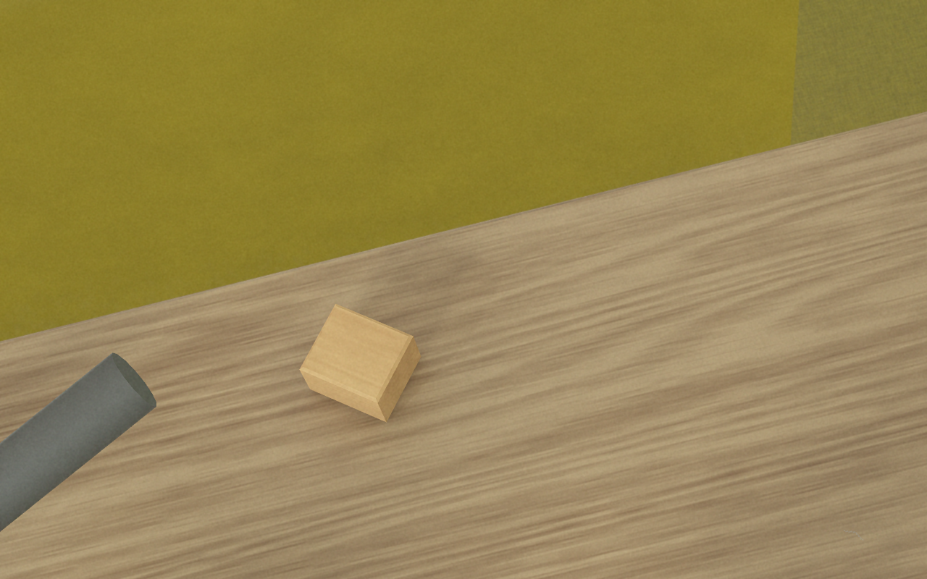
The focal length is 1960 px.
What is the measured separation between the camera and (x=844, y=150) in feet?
2.279

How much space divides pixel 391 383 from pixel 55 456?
0.382 feet

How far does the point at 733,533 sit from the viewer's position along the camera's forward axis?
2.111ft

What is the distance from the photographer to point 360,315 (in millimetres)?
669

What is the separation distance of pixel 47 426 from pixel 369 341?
0.374 feet

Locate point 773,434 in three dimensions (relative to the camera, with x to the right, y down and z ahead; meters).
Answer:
(0.103, 0.048, 0.655)

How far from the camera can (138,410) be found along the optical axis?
615mm

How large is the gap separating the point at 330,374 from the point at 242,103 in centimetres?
58.1

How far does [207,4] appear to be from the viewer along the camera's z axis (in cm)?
111.5

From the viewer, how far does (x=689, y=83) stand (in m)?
1.311

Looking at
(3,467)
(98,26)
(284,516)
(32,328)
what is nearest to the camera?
(3,467)

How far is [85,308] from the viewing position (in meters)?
1.419

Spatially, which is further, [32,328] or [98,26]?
[32,328]

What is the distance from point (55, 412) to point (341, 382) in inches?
3.88

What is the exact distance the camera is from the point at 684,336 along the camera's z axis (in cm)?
67.4

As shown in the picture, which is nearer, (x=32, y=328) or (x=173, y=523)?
(x=173, y=523)

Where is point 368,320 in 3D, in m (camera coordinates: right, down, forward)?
(-0.032, 0.010, 0.668)

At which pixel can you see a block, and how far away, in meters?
[361,362], 0.662 meters
